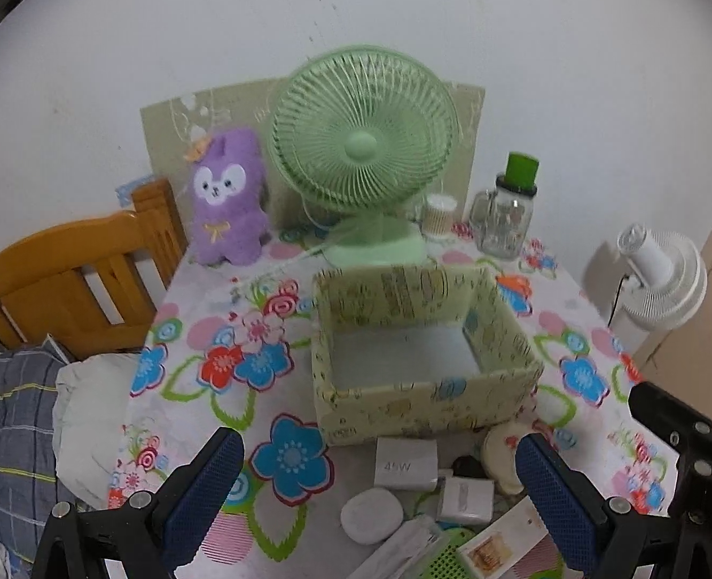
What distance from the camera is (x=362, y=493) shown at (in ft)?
0.797

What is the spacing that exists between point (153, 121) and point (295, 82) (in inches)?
12.84

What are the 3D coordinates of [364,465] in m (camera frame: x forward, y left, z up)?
(0.277, -0.006, -0.164)

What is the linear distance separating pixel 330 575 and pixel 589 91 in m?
0.868

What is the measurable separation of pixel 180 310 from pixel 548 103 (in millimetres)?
747

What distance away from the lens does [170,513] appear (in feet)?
0.190

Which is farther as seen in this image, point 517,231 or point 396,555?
point 517,231

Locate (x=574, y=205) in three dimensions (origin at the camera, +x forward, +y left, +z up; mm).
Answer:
(645, -515, 222)

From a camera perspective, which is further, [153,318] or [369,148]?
[153,318]

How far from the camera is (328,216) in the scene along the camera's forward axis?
612mm

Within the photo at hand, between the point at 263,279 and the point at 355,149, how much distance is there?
254 mm

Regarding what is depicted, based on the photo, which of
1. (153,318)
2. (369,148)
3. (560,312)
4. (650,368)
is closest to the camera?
(369,148)

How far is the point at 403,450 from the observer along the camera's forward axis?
26.4 cm

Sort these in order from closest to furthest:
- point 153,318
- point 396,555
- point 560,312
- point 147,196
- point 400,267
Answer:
point 396,555, point 400,267, point 560,312, point 147,196, point 153,318

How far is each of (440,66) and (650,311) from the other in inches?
28.25

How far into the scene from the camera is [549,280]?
0.502m

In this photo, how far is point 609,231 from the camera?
69.7 centimetres

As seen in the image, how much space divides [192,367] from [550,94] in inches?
29.84

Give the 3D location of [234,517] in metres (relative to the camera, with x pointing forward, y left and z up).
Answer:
(0.233, 0.117, -0.202)

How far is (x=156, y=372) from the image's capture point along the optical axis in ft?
1.175

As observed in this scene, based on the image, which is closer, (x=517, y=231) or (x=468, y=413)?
(x=468, y=413)

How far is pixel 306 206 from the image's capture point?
59.6 cm

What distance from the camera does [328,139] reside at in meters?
0.328
